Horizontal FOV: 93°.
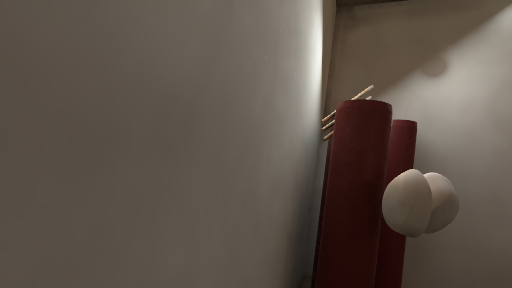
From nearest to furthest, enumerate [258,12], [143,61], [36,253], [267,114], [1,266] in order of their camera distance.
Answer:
[1,266]
[36,253]
[143,61]
[258,12]
[267,114]

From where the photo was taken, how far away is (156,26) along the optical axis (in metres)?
0.417

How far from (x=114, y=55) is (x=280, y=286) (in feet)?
5.047

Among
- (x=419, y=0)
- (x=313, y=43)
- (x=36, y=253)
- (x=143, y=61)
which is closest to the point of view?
(x=36, y=253)

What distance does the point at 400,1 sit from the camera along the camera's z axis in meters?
2.252

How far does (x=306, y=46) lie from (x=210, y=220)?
3.907ft

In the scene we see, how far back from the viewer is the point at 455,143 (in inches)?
78.48

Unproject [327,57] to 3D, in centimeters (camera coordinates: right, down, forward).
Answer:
(66.0, -79.9, 226.1)

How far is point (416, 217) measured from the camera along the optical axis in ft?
3.817

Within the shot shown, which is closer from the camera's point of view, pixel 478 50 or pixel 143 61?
pixel 143 61

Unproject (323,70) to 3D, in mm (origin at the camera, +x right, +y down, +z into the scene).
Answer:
(586, -638, 2125)

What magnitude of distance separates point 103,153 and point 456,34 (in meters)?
2.732

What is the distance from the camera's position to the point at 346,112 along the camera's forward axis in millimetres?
1587

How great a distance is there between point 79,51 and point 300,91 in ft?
4.037

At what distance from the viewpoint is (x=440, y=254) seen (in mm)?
1958

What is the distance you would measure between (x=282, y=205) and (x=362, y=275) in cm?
68.3

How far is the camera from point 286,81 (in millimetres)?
1148

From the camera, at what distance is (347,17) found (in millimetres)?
2416

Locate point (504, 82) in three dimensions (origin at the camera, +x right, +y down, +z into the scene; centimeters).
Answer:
(194.5, -48.1, 191.6)

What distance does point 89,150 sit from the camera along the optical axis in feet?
1.097

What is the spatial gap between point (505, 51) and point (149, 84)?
2.706m

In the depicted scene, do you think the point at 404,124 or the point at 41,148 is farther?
the point at 404,124

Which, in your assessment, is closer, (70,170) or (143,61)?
(70,170)
